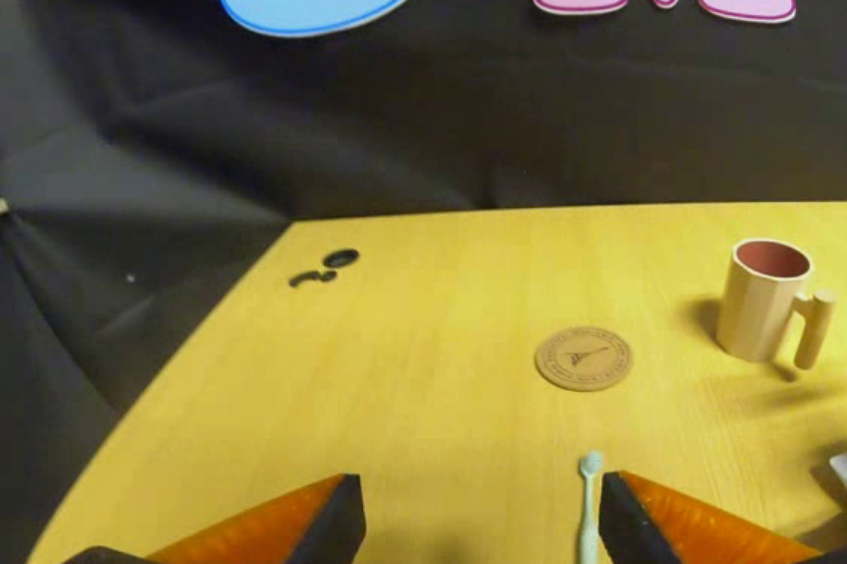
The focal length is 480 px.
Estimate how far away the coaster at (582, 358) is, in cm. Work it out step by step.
True size: about 8.6 cm
Edges: (535, 358), (630, 358)
Apparent size = 630 - 535 = 95 px
Depth = focal length * true size / apparent size = 480 * 8.6 / 95 = 43.5 cm
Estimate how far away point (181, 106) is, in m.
0.557
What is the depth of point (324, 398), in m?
0.399
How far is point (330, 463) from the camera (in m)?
0.331
